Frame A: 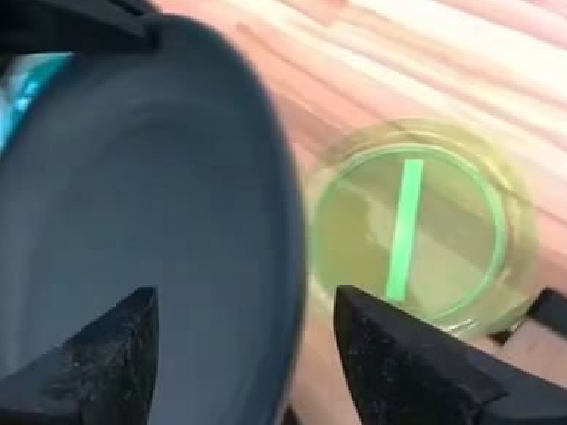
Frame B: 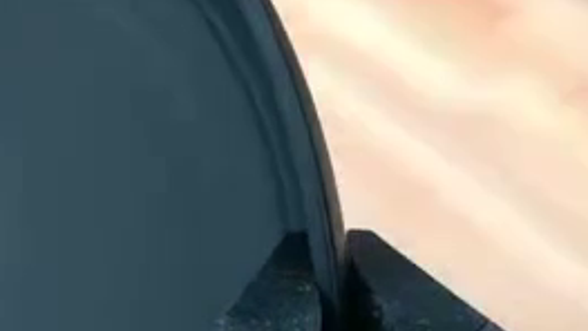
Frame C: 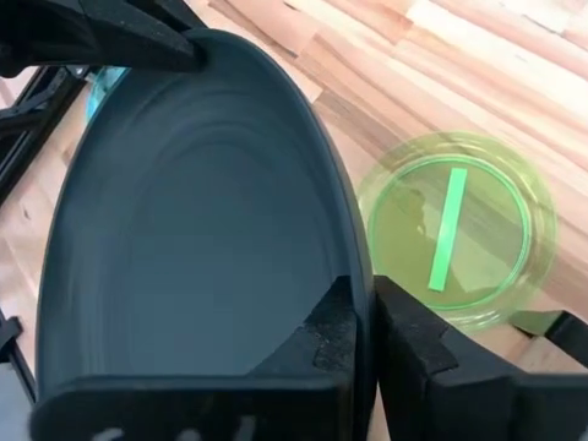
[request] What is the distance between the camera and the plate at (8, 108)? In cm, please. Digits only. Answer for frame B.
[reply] 15.6
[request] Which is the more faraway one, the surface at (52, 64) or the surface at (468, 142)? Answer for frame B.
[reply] surface at (468, 142)
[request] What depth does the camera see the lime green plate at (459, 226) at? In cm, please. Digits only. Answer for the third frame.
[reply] 29.9
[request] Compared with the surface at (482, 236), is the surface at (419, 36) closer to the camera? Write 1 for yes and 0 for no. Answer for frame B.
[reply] 0
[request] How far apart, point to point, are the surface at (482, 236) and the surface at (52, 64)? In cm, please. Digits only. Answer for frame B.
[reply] 29.2
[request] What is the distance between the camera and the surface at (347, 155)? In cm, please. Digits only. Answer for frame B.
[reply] 45.1
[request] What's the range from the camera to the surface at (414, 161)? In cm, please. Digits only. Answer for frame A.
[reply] 34.9
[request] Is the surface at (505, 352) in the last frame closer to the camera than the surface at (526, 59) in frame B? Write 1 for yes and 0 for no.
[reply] 1
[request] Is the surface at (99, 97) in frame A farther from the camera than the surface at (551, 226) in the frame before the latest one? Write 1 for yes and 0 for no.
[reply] 0
